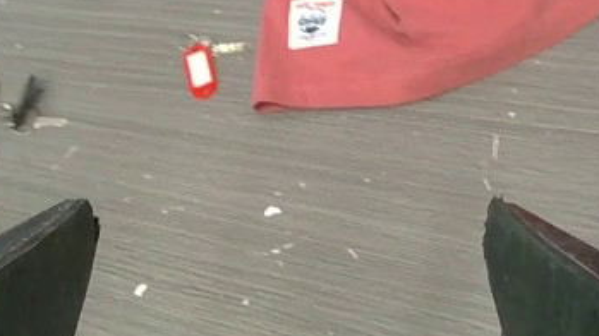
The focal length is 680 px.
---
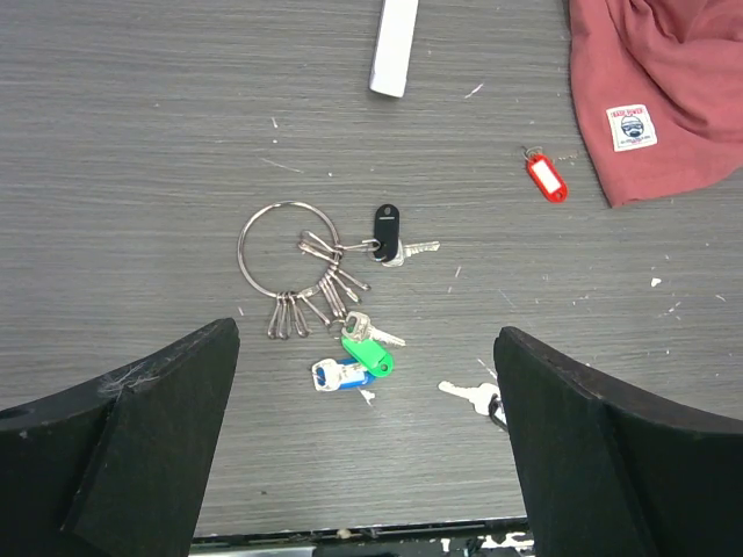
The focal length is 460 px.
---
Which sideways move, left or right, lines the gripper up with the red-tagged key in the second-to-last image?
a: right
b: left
b
